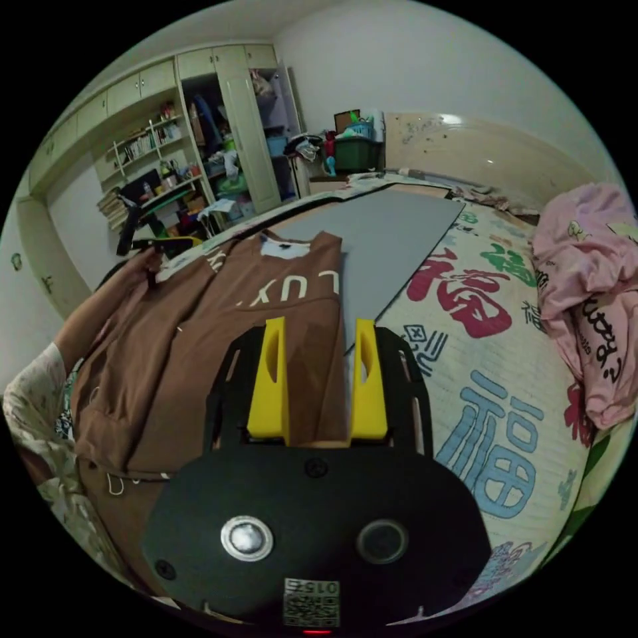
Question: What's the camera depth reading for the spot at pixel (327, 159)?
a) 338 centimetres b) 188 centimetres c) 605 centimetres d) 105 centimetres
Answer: b

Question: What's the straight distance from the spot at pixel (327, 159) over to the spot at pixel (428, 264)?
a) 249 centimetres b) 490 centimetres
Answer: a

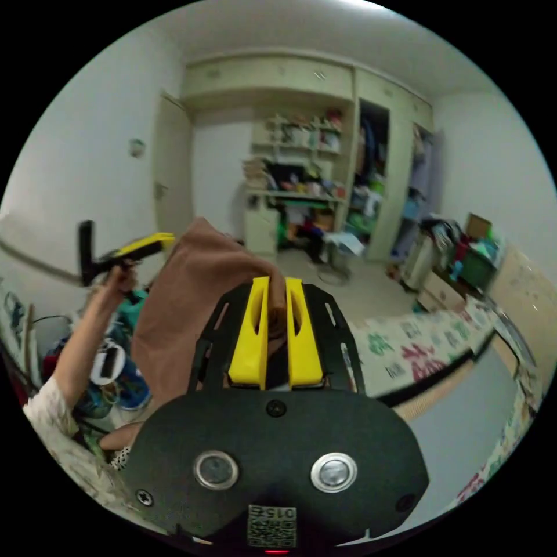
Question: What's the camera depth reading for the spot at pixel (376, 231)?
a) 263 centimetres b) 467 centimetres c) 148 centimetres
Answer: a

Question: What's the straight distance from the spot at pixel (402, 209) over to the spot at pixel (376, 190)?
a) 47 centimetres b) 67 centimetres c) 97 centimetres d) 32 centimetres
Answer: b

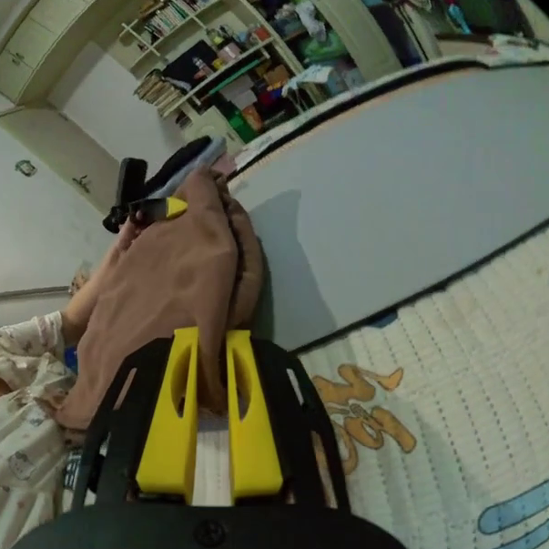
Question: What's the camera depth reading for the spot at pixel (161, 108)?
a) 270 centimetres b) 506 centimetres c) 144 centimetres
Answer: a

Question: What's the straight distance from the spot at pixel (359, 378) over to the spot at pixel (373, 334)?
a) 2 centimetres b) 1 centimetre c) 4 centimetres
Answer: c

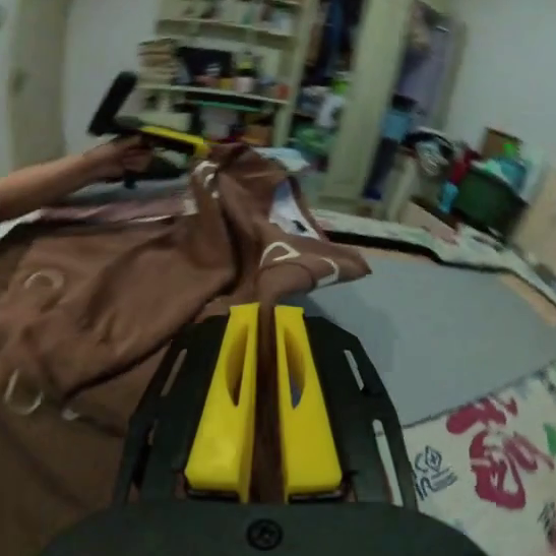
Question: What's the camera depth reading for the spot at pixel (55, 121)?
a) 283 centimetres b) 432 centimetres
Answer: a

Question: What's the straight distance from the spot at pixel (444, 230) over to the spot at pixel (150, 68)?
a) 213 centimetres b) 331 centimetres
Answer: b

